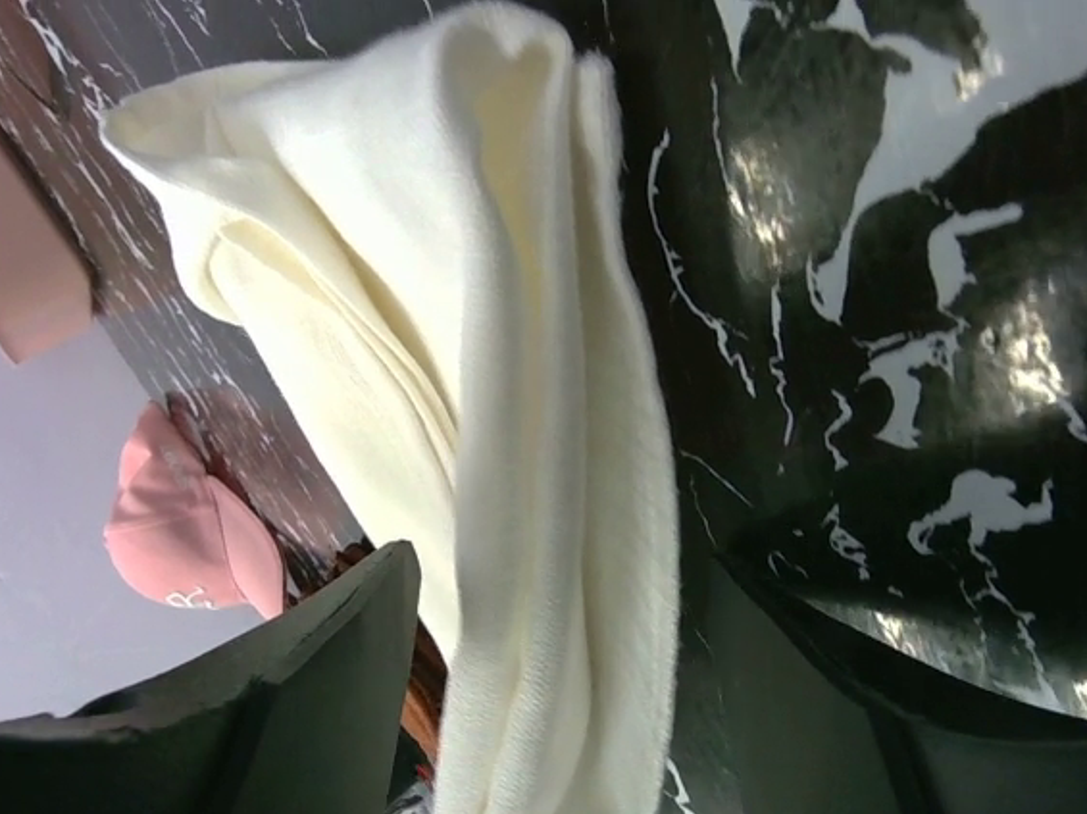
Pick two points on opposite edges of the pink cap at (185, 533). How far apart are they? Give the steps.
True size ≈ 12.7 cm
Edge pixels: (129, 584), (231, 493)
Size in the image = √((231 − 129)² + (584 − 493)²) = 137 px
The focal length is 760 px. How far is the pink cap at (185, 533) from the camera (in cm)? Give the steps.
Distance = focal length × true size ÷ size in the image = 760 × 12.7 ÷ 137 = 70.5 cm
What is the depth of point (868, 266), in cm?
9.0
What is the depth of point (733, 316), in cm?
11.1
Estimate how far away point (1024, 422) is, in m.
0.09
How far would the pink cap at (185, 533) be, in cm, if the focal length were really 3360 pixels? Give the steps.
Distance = focal length × true size ÷ size in the image = 3360 × 12.7 ÷ 137 = 311.5 cm
